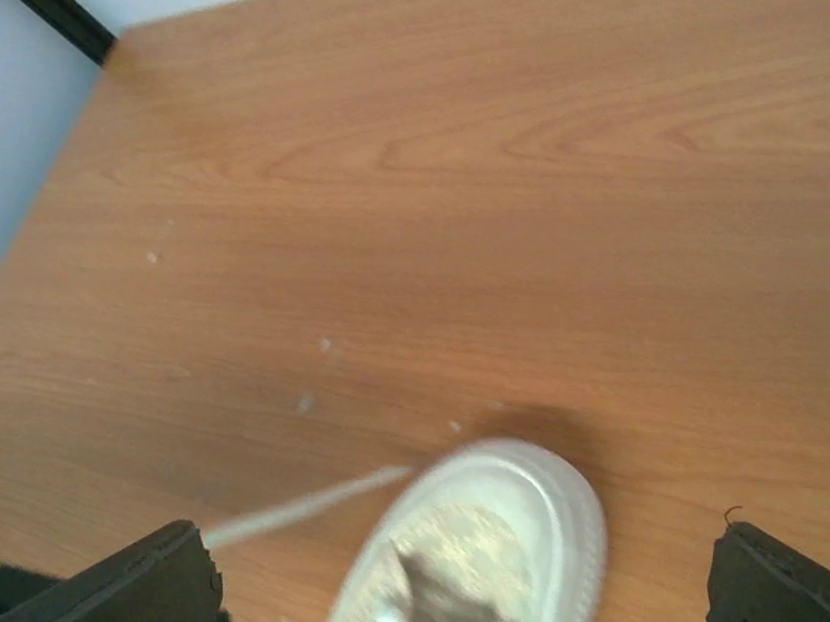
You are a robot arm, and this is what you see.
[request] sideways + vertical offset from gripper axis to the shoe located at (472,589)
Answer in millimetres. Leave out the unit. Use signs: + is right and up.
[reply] 6, -117
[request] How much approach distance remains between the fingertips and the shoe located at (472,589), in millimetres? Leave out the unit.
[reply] 97
